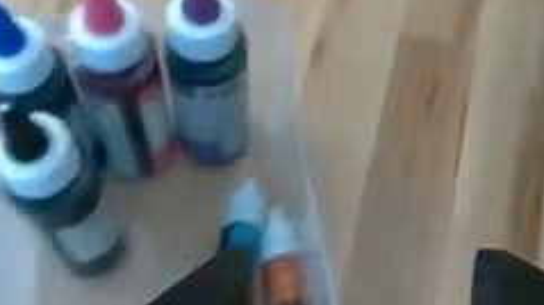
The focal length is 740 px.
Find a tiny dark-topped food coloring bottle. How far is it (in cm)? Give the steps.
Pixel: (46, 176)
Edges: (22, 213), (90, 166)
Size in the image = √((90 - 22)² + (213 - 166)²) = 83 px
Physical size ≈ 2.9 cm
Depth = focal length × physical size / size in the image = 740 × 2.9 / 83 = 25.9 cm
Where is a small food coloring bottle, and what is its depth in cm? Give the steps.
Pixel: (117, 69)
Edges: (81, 84), (161, 66)
Size in the image = √((161 - 81)² + (84 - 66)²) = 82 px
Physical size ≈ 3.3 cm
Depth = focal length × physical size / size in the image = 740 × 3.3 / 82 = 29.8 cm
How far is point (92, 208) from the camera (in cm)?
28.8
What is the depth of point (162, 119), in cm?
33.0
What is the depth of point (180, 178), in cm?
36.5
